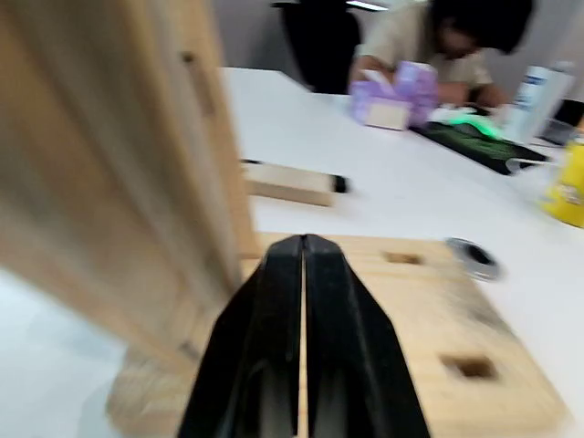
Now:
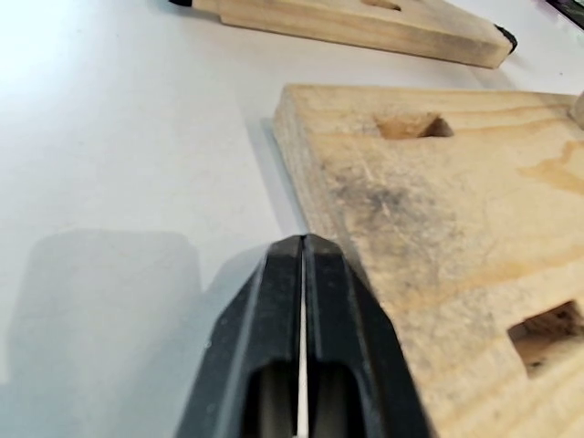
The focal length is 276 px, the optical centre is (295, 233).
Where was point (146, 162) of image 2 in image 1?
[16, 348]
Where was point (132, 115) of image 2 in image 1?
[16, 313]
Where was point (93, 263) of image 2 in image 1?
out of view
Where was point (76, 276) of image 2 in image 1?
out of view
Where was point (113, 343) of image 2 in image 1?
out of view
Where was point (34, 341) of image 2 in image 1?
out of view
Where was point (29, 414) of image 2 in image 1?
out of view
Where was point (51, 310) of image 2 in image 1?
out of view
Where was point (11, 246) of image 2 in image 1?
out of view
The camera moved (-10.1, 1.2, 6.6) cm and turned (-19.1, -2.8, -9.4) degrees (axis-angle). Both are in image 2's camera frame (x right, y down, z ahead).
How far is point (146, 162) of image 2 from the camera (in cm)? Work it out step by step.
Match in image 1: (16, 348)
Lens distortion: small
Corrected for the turn = (16, 348) rotated by (19.1, 2.8, 9.4) degrees = (48, 207)
Parallax in x = 48 - 146 = -98 px
Pixels from centre = 48 - 295 = -247 px
Depth = (focal length * move right - pixels from centre * move ahead) / parallax = (276 * (-10.1) - (-247) * 6.6) / (-98) = (-2787.6 - (-1630.2)) / (-98) = -1157.4 / (-98) = 11.8 cm
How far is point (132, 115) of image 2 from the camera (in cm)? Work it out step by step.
Match in image 1: (16, 313)
Lens distortion: small
Corrected for the turn = (16, 313) rotated by (19.1, 2.8, 9.4) degrees = (44, 175)
Parallax in x = 44 - 132 = -88 px
Pixels from centre = 44 - 295 = -251 px
Depth = (focal length * move right - pixels from centre * move ahead) / parallax = (276 * (-10.1) - (-251) * 6.6) / (-88) = (-2787.6 - (-1656.6)) / (-88) = -1131 / (-88) = 12.9 cm
